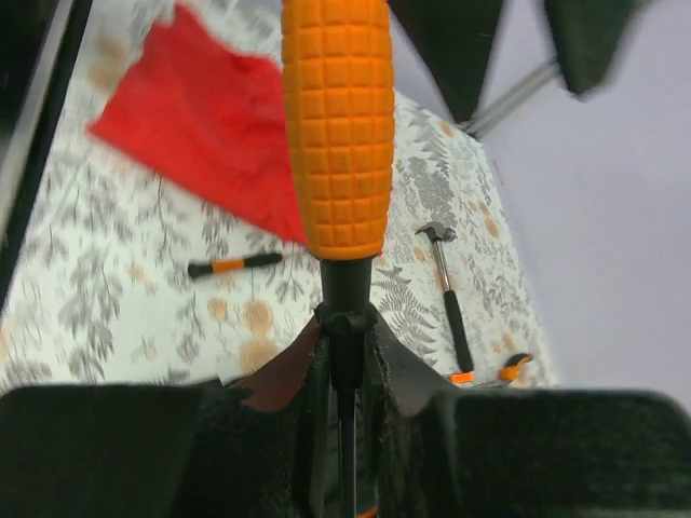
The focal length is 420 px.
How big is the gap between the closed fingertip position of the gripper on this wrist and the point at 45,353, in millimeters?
231

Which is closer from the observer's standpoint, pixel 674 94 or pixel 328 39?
pixel 328 39

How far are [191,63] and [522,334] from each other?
0.58 meters

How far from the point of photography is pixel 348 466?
4.94 inches

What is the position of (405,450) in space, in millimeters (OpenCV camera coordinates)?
(7, 23, 51)

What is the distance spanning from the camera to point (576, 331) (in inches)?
26.60

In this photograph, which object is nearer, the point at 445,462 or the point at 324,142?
the point at 445,462

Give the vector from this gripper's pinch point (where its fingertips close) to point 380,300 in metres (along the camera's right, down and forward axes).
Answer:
(0.037, 0.023, 0.338)

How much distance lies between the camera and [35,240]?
291 millimetres

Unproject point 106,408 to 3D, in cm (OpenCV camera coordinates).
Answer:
(-1.9, 1.1, 3.3)

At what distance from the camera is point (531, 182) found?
0.79 meters

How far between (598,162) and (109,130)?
0.71 m

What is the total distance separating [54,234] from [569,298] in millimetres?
703

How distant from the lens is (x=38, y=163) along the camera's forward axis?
12.44 inches

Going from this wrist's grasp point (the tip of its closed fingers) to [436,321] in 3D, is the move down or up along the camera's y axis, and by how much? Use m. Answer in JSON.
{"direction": "down", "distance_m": 0.054}

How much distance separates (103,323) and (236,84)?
0.27 metres

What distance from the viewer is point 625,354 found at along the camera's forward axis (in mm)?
615

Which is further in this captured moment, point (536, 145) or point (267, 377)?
point (536, 145)

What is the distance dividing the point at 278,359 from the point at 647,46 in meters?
0.85

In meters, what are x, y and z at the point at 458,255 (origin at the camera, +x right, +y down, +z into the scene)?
(0.164, -0.013, 0.638)

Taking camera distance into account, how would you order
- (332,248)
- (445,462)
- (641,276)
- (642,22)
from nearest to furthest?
(445,462) < (332,248) < (641,276) < (642,22)

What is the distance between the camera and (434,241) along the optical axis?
60.1 centimetres

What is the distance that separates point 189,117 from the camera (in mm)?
377

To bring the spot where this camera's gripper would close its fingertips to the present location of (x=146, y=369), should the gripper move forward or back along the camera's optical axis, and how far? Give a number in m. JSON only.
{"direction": "forward", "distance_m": 0.151}

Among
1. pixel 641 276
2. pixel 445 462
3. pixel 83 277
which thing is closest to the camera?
pixel 445 462

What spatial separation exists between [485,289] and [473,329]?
91mm

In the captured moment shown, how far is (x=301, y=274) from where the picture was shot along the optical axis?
430 millimetres
